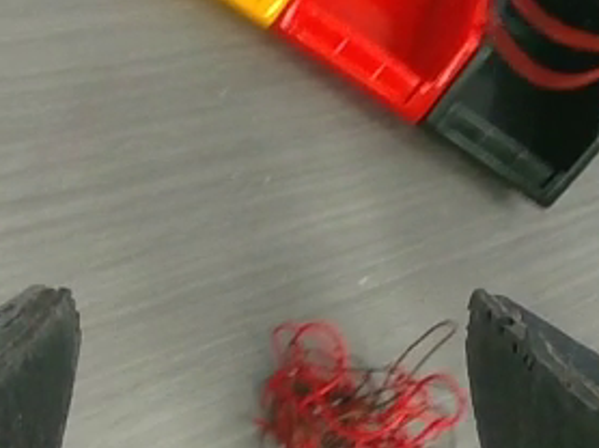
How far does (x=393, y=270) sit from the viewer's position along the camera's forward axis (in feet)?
1.867

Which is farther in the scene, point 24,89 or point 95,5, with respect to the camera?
point 95,5

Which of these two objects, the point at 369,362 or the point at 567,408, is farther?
the point at 369,362

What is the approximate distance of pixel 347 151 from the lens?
0.584 meters

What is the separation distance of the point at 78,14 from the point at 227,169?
133 millimetres

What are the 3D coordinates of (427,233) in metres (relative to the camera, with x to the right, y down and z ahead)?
(0.089, 0.007, 0.594)

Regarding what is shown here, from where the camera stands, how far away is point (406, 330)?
0.559m

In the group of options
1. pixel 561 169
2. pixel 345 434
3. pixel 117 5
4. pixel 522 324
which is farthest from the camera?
pixel 561 169

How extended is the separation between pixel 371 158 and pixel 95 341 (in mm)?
236

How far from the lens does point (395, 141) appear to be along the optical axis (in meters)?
0.607

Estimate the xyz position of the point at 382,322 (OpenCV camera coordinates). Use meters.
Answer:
(0.054, 0.063, 0.552)

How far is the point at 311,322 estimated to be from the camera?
1.730ft

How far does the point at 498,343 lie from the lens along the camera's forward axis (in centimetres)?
12.7

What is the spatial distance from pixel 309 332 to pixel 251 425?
7.0 centimetres

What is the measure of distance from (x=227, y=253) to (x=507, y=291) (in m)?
0.219

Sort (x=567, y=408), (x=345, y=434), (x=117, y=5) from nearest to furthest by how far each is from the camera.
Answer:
1. (x=567, y=408)
2. (x=345, y=434)
3. (x=117, y=5)

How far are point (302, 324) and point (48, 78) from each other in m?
0.212

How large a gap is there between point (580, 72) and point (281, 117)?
0.262 meters

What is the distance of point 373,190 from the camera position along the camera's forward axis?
0.584 metres

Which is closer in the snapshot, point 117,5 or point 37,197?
point 37,197

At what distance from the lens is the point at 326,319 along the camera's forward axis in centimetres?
53.3

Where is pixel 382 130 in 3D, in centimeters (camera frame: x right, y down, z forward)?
(5.9, -6.7, 60.5)

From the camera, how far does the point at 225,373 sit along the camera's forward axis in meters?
0.489
